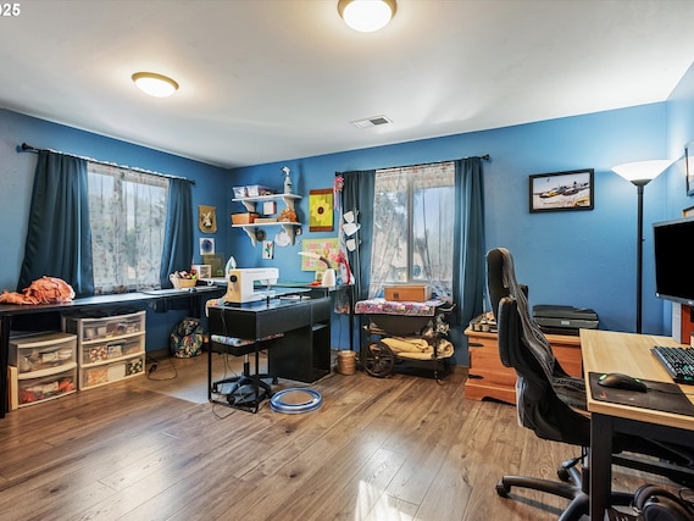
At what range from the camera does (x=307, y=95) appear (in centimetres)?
277

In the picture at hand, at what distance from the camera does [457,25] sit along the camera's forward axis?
1892mm

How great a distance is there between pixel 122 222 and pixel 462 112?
3623mm

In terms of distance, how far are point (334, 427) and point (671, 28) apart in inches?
121

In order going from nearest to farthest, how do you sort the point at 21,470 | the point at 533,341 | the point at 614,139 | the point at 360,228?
the point at 533,341, the point at 21,470, the point at 614,139, the point at 360,228

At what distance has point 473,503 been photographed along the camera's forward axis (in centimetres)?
168

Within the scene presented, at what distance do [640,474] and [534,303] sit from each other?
1.58 metres

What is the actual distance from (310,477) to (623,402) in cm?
150

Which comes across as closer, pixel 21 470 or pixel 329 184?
pixel 21 470

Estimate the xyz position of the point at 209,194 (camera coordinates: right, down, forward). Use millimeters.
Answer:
(-1872, -899, 4912)

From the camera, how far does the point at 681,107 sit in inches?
95.7

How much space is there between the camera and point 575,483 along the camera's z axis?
1719 mm

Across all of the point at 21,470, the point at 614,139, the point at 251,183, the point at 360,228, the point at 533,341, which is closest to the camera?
the point at 533,341

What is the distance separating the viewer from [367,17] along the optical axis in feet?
5.73

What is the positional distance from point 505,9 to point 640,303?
2.21m

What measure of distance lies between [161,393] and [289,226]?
2308mm

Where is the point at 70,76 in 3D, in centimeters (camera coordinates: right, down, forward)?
(-189, -126, 249)

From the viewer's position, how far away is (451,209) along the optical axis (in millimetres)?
3651

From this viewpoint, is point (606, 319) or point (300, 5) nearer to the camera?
point (300, 5)

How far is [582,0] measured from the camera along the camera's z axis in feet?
5.54

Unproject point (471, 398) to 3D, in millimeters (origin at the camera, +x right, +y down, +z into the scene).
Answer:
(1026, 1132, 2915)

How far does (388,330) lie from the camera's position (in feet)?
11.5

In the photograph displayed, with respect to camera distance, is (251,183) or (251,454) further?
(251,183)
